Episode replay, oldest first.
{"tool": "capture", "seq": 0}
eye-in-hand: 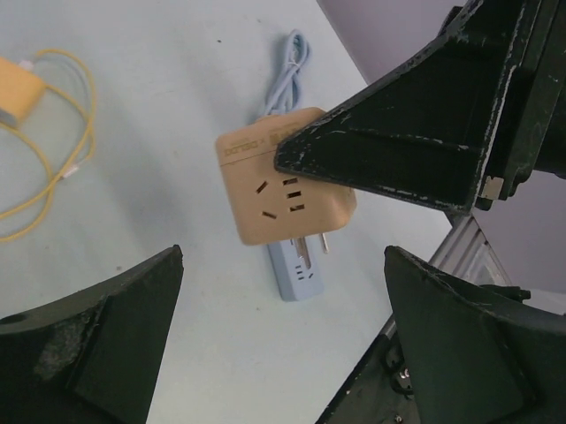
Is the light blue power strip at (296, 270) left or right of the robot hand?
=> right
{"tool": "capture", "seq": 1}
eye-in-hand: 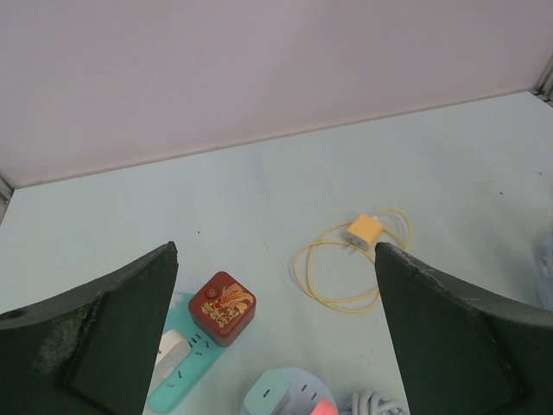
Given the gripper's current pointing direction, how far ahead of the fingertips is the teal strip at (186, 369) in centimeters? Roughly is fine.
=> 2 centimetres
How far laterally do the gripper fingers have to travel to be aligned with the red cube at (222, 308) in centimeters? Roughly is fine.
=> 6 centimetres to the left
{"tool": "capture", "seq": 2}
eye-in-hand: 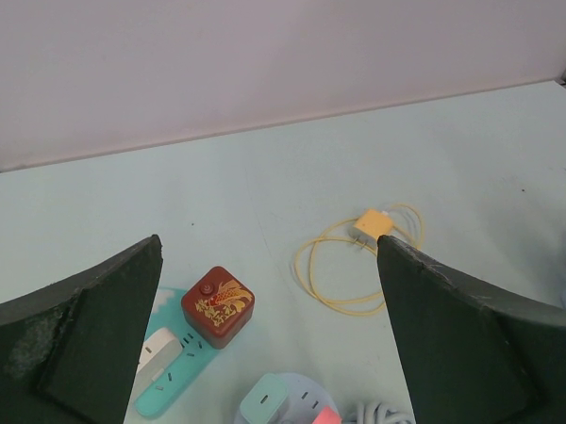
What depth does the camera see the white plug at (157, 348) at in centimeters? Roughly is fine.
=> 33 centimetres
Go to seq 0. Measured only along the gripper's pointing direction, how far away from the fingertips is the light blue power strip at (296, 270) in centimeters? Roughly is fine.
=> 11 centimetres
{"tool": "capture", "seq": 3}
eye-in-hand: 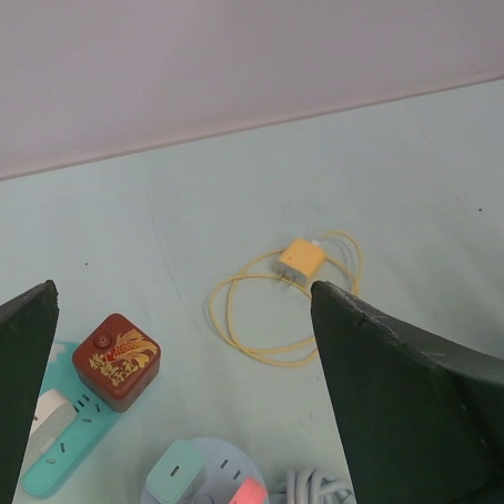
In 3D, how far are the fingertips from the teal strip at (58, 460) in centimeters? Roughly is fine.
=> 28 centimetres
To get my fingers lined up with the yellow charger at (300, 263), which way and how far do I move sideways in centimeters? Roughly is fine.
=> 13 centimetres to the right
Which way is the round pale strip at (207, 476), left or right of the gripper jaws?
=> right
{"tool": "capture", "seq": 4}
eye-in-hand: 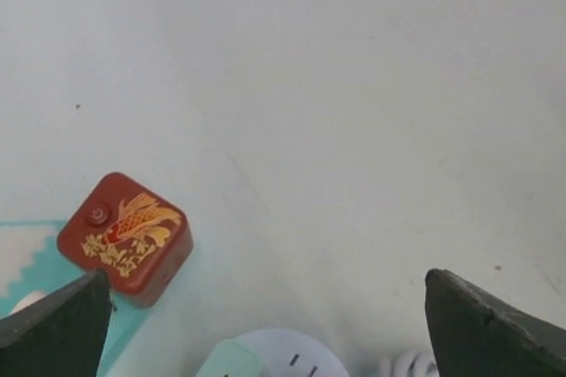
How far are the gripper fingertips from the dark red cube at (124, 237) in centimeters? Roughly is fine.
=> 16 centimetres
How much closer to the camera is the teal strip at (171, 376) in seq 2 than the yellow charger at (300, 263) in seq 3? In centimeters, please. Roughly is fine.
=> 11 centimetres
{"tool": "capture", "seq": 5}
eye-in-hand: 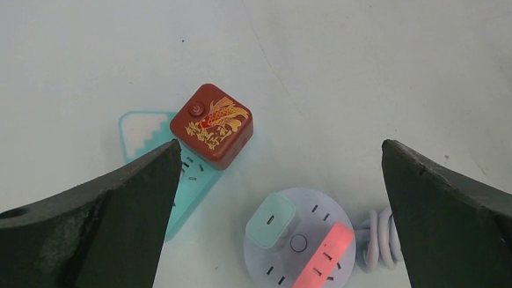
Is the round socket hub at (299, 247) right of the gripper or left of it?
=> right
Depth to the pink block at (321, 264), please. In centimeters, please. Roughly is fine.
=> 24 centimetres
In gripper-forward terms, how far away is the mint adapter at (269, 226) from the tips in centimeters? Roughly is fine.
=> 2 centimetres
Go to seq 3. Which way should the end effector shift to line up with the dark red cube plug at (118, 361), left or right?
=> left
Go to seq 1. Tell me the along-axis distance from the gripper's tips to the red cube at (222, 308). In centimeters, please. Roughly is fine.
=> 6 centimetres
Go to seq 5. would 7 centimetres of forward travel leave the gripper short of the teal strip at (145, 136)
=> yes
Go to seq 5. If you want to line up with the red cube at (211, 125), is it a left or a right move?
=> left
